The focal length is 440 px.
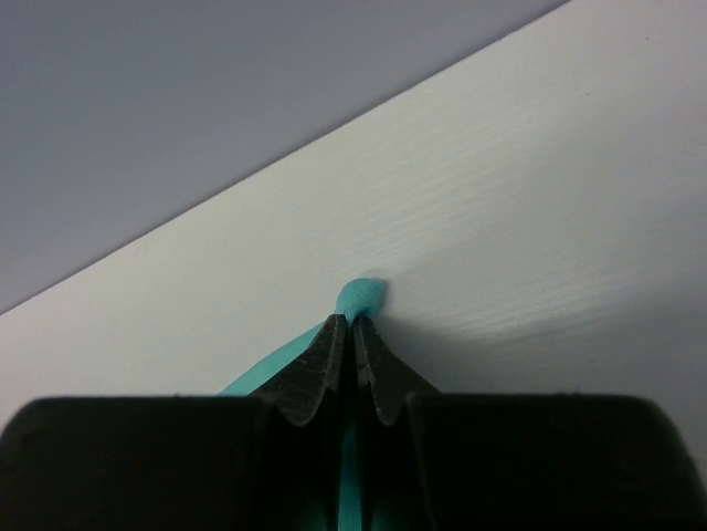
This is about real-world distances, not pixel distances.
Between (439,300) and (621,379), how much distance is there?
51 millimetres

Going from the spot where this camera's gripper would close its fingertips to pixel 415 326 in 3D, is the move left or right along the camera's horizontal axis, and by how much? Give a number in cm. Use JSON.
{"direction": "right", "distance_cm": 2.3}

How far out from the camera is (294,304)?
0.533 ft

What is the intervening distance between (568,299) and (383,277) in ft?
0.18

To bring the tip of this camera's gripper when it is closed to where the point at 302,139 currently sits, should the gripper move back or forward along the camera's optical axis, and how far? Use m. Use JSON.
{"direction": "forward", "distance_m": 0.025}

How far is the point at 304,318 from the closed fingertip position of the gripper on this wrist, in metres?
0.02

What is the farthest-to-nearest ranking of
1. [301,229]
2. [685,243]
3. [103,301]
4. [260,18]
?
[103,301]
[301,229]
[260,18]
[685,243]

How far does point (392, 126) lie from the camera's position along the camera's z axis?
0.494 feet

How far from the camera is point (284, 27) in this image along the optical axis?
0.13 metres

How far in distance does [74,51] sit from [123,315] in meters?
0.14

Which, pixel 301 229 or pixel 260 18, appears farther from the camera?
pixel 301 229

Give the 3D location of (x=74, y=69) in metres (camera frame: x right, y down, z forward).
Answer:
(-0.083, -0.059, 0.129)

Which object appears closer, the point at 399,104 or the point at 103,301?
the point at 399,104

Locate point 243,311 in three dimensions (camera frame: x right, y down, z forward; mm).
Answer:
(-44, 18, 176)

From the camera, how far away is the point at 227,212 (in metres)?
0.19

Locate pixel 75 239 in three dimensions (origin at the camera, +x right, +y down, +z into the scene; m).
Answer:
(-0.150, -0.015, 0.234)

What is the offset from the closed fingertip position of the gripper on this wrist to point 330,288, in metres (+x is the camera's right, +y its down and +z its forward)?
(-0.004, -0.011, 0.006)

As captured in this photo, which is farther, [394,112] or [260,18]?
[394,112]

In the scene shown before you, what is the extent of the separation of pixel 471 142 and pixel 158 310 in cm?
15.9

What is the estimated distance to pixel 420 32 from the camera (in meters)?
0.14

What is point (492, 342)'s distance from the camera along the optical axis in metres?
0.12

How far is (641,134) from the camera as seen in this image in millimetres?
110

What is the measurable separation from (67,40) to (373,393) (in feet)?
0.41

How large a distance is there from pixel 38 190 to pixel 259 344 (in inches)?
4.80

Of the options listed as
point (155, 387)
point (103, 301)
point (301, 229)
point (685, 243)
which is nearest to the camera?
point (685, 243)

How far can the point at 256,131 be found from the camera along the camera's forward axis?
0.17 meters

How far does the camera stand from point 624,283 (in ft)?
0.35
